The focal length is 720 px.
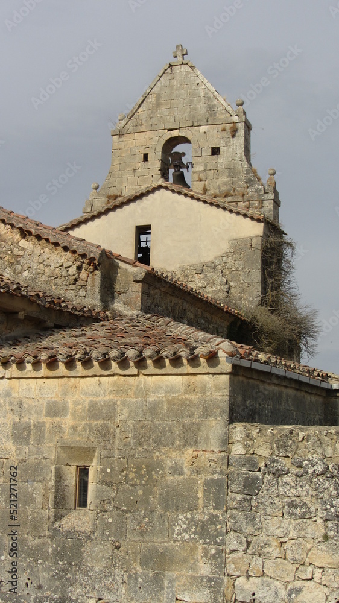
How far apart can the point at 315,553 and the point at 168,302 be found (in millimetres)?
6188

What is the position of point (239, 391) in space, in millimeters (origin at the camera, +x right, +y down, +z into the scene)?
(732, 942, 7547)

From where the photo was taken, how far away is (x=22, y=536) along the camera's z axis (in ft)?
26.3

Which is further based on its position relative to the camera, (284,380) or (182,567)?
(284,380)

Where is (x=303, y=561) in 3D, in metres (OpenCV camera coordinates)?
(1.26, 2.43, 6.71)

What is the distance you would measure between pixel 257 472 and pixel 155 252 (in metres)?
10.4

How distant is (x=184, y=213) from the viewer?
1680 centimetres

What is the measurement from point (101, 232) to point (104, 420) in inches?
393

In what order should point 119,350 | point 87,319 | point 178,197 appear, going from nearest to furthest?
1. point 119,350
2. point 87,319
3. point 178,197

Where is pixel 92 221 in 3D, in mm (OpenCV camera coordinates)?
(-1863, -1936, 17391)

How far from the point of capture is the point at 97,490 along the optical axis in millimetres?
7707

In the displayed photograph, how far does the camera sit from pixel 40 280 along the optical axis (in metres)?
11.9

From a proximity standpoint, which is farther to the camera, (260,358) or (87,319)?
(87,319)

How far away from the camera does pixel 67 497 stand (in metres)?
7.85

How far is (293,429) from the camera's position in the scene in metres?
6.96

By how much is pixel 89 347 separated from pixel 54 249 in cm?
400

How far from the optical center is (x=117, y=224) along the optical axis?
17203 millimetres

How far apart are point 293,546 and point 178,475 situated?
4.36 feet

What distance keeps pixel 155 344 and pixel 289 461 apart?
6.55 ft

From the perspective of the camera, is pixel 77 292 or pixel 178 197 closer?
pixel 77 292

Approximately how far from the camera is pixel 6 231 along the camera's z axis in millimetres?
12375

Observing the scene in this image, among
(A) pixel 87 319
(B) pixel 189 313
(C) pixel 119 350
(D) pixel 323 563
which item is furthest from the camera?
(B) pixel 189 313

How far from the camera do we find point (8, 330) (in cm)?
980
